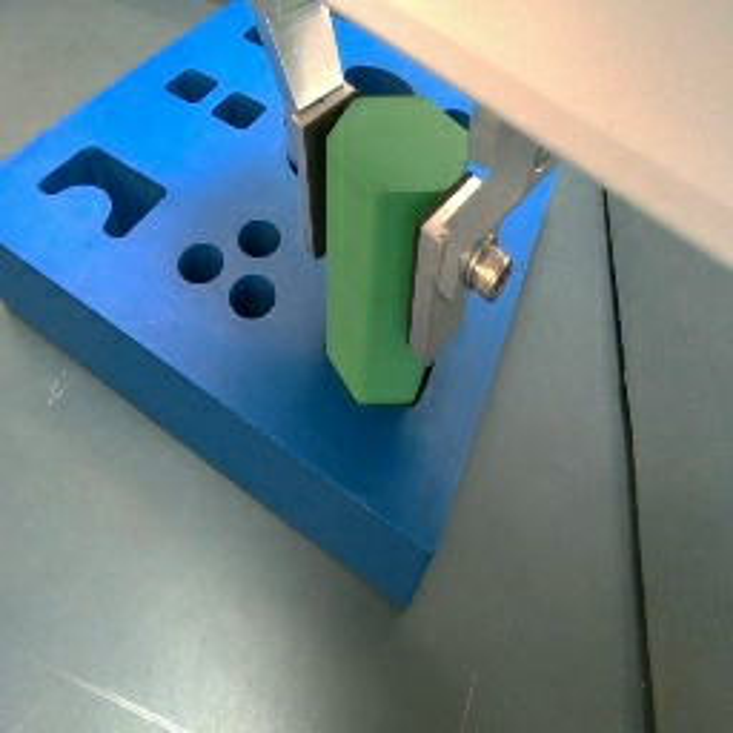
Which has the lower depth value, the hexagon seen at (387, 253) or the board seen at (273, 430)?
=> The hexagon
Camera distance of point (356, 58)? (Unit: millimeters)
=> 285 millimeters
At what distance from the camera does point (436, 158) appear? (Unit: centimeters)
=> 11.9 centimeters
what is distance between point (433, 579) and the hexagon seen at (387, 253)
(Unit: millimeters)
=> 113 millimeters
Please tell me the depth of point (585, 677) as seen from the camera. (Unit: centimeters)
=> 17.4 centimeters
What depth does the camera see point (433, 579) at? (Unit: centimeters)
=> 18.5 centimeters
